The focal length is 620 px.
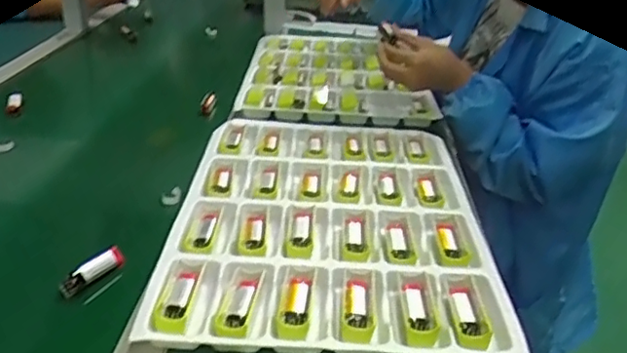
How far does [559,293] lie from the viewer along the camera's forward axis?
107.4 centimetres

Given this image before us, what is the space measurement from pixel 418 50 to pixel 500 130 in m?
0.160

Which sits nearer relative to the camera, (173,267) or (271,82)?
(173,267)

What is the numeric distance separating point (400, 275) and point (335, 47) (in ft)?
2.390

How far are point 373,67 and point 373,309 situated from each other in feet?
2.097

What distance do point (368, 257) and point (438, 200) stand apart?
0.448ft

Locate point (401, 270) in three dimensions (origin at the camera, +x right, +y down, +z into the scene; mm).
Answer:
(80, 86, 561)

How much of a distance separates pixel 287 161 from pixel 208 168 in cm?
9.4

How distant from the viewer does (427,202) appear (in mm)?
693

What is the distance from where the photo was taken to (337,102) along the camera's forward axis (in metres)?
0.953

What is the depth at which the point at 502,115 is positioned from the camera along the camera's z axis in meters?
0.835

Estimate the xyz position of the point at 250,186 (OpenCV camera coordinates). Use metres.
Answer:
(-0.072, 0.012, 0.703)

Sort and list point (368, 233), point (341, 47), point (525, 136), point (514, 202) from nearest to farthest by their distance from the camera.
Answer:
point (368, 233) → point (525, 136) → point (514, 202) → point (341, 47)

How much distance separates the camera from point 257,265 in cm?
55.7

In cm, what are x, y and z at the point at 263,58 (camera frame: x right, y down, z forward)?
(-8.9, -20.8, 109.2)

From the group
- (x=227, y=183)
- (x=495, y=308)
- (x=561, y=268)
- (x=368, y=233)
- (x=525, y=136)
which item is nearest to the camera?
(x=495, y=308)

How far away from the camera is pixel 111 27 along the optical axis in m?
1.346

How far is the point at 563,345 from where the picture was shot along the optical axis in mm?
1244

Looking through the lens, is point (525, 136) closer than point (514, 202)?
Yes

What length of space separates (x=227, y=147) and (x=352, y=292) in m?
0.312

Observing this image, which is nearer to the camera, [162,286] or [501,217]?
[162,286]

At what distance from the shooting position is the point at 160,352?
19.50 inches

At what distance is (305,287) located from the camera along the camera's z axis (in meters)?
0.541
